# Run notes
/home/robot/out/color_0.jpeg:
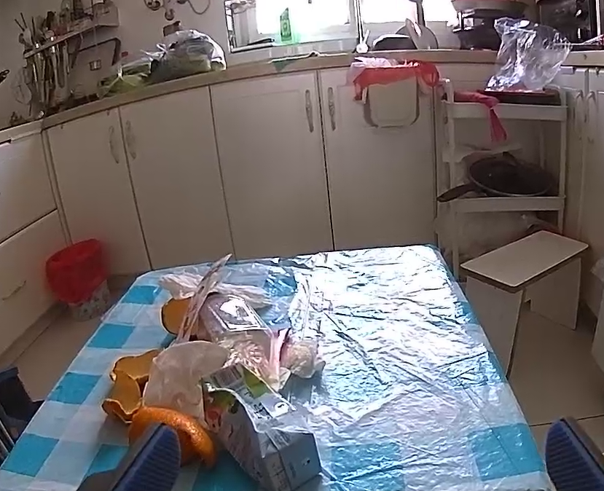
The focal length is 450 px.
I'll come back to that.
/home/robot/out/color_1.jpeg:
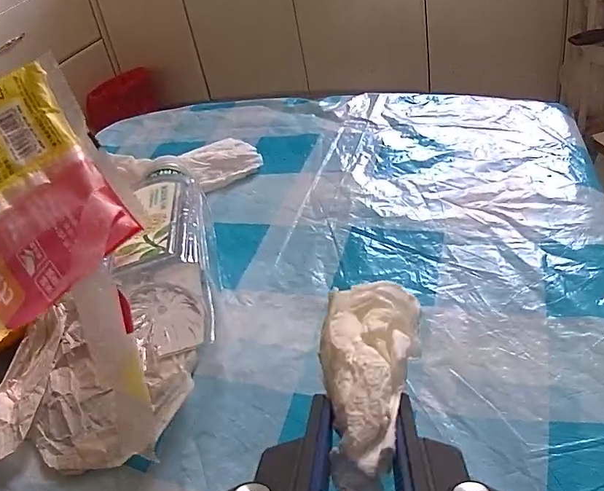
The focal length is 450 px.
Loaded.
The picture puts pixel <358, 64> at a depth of 1.214m.
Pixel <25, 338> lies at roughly 0.240m from the camera.
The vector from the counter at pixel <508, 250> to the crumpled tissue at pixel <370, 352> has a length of 0.151m.
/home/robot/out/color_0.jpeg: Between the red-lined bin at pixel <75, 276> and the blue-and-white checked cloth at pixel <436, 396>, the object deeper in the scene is the red-lined bin.
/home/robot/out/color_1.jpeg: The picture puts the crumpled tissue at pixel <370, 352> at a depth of 0.110m.
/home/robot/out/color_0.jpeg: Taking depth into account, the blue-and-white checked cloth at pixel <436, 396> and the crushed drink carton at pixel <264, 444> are 0.168m apart.
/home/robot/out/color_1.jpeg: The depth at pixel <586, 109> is 0.832m.
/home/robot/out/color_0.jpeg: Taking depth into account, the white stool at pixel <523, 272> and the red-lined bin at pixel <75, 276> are 1.464m apart.
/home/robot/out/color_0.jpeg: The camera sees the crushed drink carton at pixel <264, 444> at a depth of 0.287m.
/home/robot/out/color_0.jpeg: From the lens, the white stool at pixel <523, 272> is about 0.929m away.
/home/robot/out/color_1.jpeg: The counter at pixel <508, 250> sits 0.225m from the camera.
